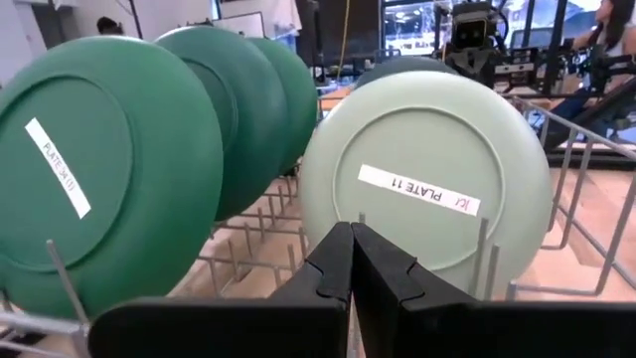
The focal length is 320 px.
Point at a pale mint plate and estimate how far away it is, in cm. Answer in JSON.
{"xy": [427, 189], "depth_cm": 21.7}
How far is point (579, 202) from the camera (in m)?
0.393
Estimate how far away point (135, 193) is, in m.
0.205
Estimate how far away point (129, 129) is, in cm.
21.4
